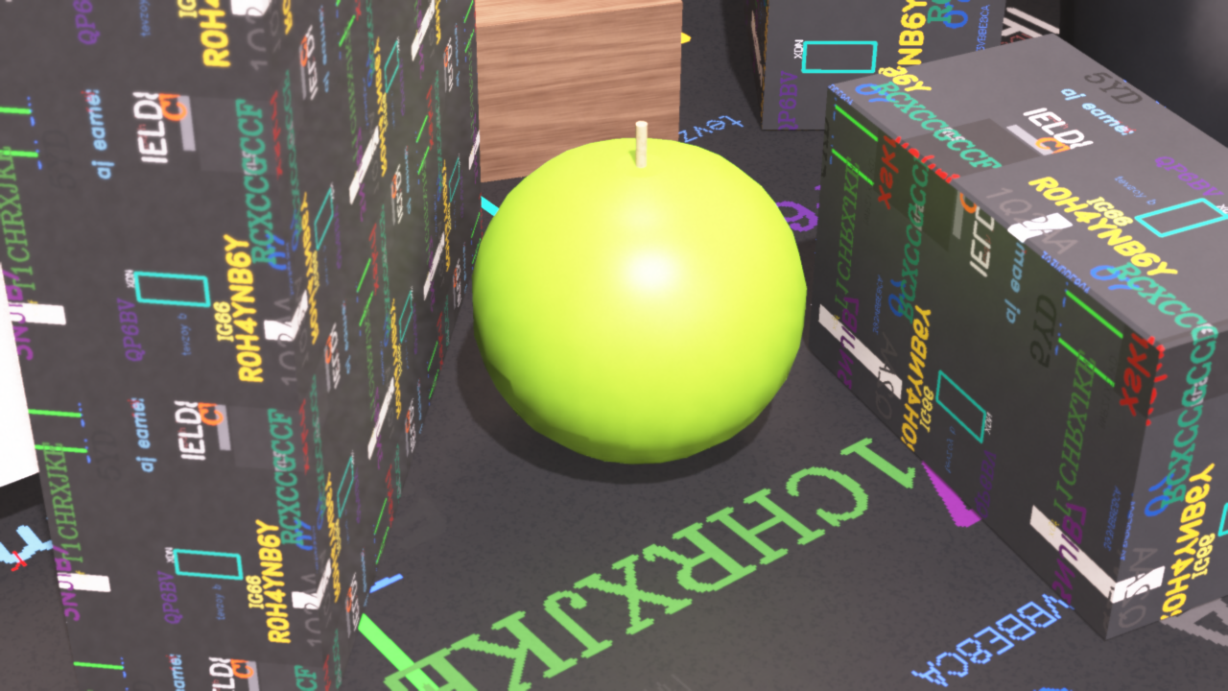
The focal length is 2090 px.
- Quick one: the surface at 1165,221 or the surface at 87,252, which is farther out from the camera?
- the surface at 1165,221
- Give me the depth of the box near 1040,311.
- 42.8 centimeters
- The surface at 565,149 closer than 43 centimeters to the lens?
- nope
